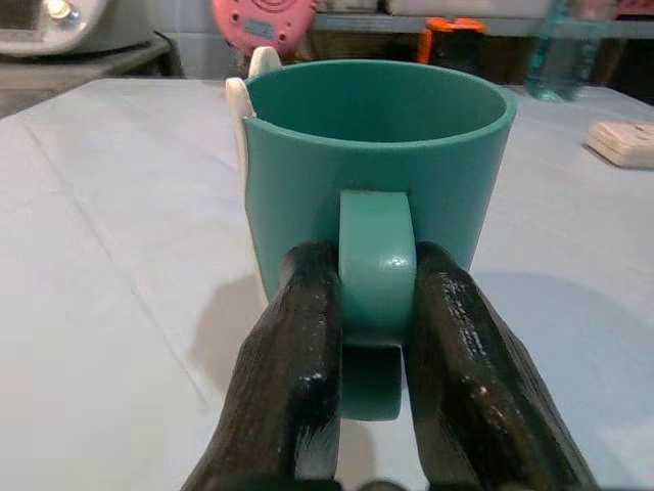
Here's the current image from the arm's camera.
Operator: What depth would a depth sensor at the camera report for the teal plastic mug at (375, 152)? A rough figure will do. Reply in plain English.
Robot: Somewhere near 9cm.
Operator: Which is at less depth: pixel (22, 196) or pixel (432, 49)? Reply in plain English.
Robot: Pixel (22, 196), I think.
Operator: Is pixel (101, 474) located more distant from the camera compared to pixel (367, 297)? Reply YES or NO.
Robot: YES.
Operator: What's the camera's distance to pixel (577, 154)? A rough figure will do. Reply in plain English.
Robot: The camera is 39cm from pixel (577, 154).
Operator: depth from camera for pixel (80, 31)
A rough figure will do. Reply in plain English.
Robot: Depth: 64cm.
